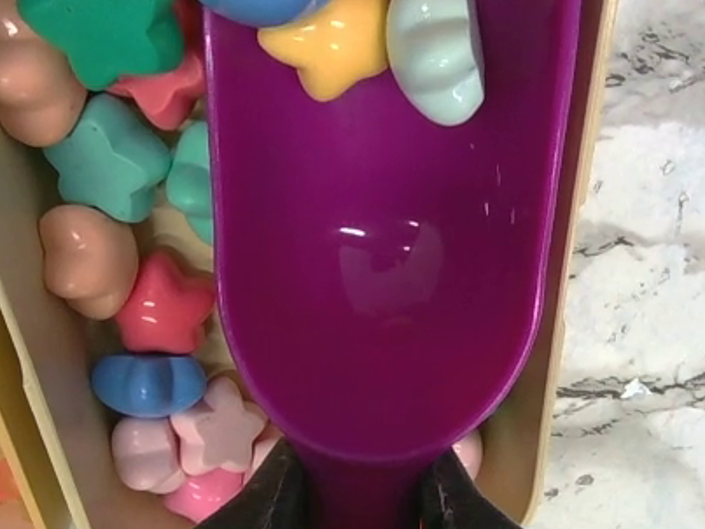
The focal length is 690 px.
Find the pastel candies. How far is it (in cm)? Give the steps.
Pixel: (109, 7)
Endpoints: (21, 14), (175, 14)
Span in the image = 175 - 21 = 154 px
Actual span ≈ 2.2 cm
Depth = focal length × actual span / span in the image = 690 × 2.2 / 154 = 9.9 cm
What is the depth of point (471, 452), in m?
0.177
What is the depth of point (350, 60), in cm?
11.5
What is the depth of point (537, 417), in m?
0.151
